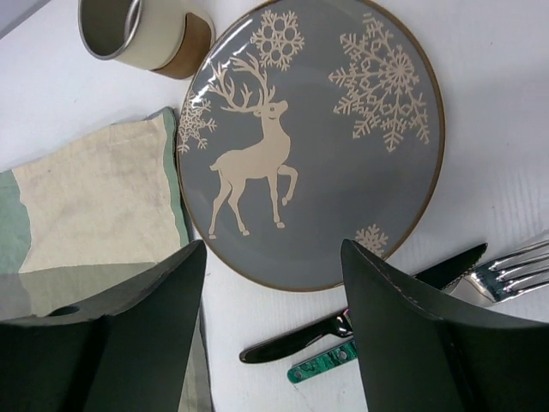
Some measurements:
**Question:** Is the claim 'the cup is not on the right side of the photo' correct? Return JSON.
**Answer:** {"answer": "yes"}

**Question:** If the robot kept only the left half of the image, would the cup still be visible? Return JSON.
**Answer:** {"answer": "yes"}

